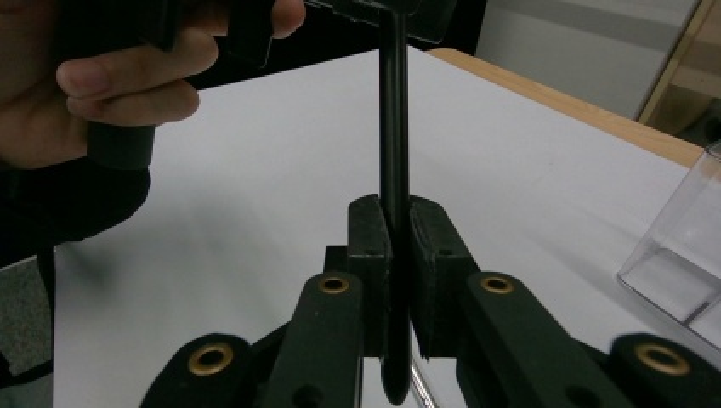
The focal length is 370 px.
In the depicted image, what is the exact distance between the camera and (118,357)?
207mm

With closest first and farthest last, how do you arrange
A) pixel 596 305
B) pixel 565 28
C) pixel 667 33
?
pixel 596 305 → pixel 667 33 → pixel 565 28

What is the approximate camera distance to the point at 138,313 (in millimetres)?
228

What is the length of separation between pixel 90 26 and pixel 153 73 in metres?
0.030

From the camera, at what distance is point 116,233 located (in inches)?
11.08

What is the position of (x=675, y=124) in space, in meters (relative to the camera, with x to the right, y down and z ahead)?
(1.279, -0.323, 1.477)

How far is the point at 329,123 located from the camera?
0.411 meters

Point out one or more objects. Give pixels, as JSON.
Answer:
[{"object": "clear plastic organizer", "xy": [679, 255]}, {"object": "makeup brush", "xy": [391, 128]}]

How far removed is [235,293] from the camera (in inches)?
9.42

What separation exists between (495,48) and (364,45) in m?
0.644

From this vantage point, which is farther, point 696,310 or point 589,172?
point 589,172

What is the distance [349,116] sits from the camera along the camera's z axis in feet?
1.383

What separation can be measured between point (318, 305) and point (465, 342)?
0.031m

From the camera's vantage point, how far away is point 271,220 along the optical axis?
0.292 m

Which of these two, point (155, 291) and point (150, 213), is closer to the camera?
point (155, 291)

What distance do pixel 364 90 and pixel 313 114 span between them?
0.088m

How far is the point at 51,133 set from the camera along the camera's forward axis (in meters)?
0.176

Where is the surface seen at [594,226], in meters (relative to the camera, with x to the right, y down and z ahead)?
(0.181, 0.017, 0.281)
